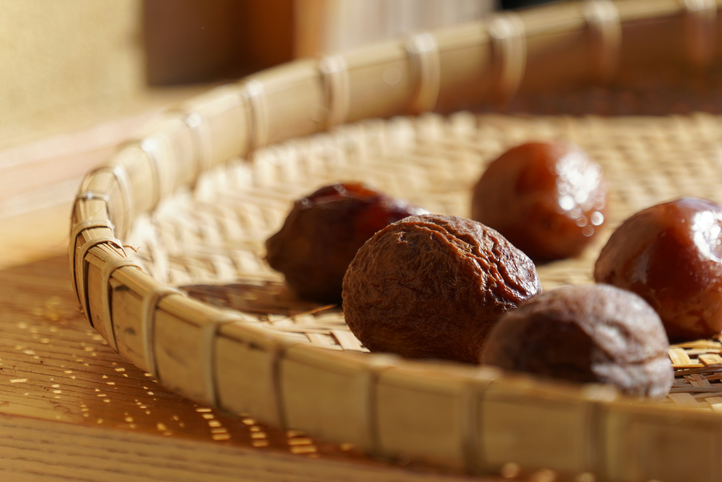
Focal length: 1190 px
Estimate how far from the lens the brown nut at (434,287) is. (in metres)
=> 0.261m
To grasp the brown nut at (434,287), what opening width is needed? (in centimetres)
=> 3.2cm
